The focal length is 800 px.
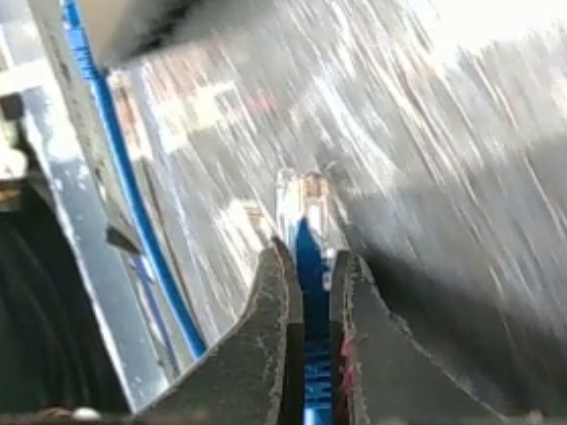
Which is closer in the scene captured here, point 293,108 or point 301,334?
point 301,334

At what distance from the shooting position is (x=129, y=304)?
52.2cm

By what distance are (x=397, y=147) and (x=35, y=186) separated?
0.985 m

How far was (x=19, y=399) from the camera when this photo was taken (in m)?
0.934

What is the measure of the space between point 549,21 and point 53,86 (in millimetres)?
475

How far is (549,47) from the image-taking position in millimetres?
81

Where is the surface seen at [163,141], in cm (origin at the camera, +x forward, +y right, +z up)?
(28.1, -4.2, 2.5)

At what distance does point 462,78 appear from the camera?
98mm

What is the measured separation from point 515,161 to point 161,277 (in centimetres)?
26.7

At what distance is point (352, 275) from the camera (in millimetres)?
129

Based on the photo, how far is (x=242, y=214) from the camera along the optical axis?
218 millimetres

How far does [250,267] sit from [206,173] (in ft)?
0.108

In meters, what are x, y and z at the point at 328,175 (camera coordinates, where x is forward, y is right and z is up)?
(0.152, 0.009, 0.007)

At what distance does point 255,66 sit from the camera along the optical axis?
16.7 cm

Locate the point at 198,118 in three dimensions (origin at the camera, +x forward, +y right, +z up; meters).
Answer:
(0.228, -0.024, 0.027)

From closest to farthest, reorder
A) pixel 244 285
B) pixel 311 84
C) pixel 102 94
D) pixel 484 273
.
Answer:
pixel 484 273
pixel 311 84
pixel 244 285
pixel 102 94

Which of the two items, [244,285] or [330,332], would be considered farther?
[244,285]

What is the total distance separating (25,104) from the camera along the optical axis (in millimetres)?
827

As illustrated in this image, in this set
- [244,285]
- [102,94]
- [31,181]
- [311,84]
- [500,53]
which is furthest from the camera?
[31,181]

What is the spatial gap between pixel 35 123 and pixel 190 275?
0.507m

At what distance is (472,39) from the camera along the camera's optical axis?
0.305ft

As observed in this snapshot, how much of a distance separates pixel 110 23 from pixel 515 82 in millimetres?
94

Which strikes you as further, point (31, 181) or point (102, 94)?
point (31, 181)
